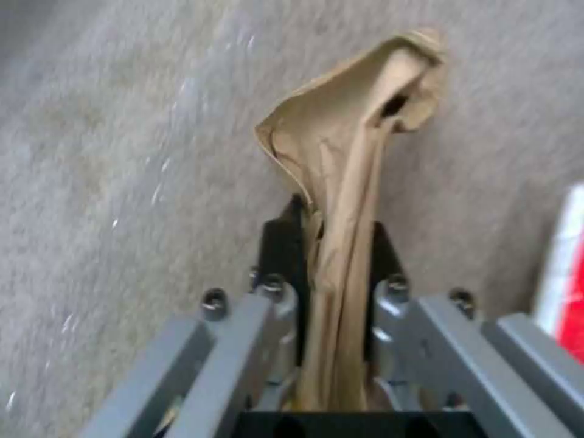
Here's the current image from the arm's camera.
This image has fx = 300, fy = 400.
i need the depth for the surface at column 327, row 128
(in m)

about 0.129 meters

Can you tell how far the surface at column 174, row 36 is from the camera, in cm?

about 24.8 centimeters

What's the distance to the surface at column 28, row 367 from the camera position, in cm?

about 19.0 centimeters

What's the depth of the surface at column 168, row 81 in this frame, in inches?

about 9.2 inches

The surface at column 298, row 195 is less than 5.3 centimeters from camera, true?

no

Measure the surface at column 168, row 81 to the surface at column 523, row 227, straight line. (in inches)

about 9.7 inches

